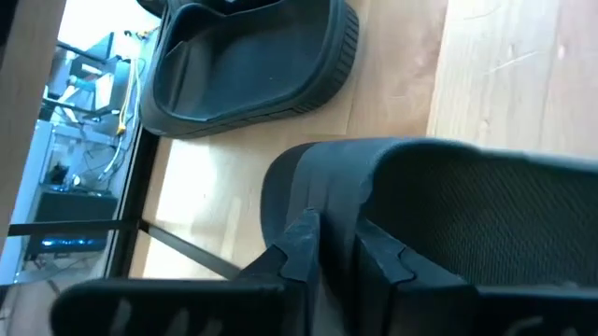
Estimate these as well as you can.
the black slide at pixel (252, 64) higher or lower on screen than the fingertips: higher
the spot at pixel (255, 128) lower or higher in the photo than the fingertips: higher
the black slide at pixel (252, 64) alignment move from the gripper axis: 2 in left / 2 in up
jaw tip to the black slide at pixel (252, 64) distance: 6 in
